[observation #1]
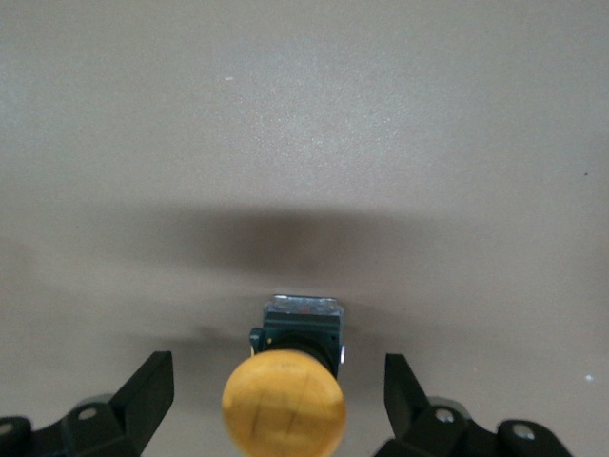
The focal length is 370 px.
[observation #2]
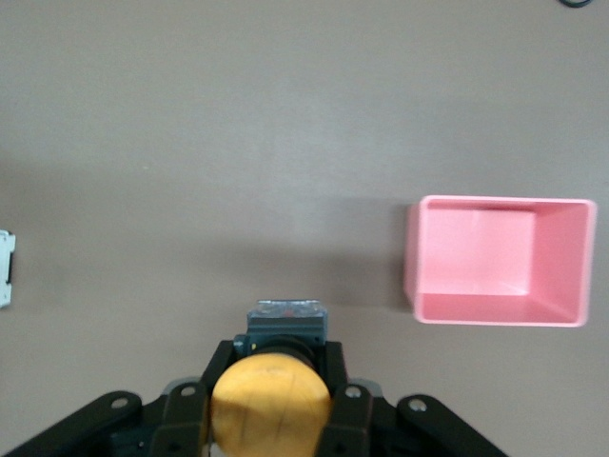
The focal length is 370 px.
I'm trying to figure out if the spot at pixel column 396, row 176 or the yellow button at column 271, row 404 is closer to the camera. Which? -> From the camera's viewpoint, the closer of the spot at pixel column 396, row 176 and the yellow button at column 271, row 404 is the yellow button at column 271, row 404.
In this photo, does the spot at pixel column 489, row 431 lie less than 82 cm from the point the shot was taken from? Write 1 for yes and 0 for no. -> 1
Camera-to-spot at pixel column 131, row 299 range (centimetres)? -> The spot at pixel column 131, row 299 appears at a camera distance of 38.5 cm.
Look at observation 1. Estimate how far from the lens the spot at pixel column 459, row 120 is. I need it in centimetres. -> The spot at pixel column 459, row 120 is at a depth of 17.6 cm.
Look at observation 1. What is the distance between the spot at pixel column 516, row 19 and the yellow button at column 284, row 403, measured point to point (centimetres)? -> The spot at pixel column 516, row 19 and the yellow button at column 284, row 403 are 19.2 cm apart.
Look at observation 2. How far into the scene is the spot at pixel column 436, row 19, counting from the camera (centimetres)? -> From the lens, the spot at pixel column 436, row 19 is about 36.0 cm away.
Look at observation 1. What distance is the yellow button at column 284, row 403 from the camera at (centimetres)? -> From the look of it, the yellow button at column 284, row 403 is 10.8 cm from the camera.
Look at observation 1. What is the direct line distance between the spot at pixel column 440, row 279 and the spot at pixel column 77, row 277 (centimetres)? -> Going straight from the spot at pixel column 440, row 279 to the spot at pixel column 77, row 277 covers 18.6 cm.
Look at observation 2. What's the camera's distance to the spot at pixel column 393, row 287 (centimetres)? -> The spot at pixel column 393, row 287 lies at roughly 38.2 cm from the camera.
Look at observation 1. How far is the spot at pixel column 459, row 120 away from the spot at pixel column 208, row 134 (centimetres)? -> The estimated distance from the spot at pixel column 208, row 134 to the spot at pixel column 459, row 120 is 12.1 cm.
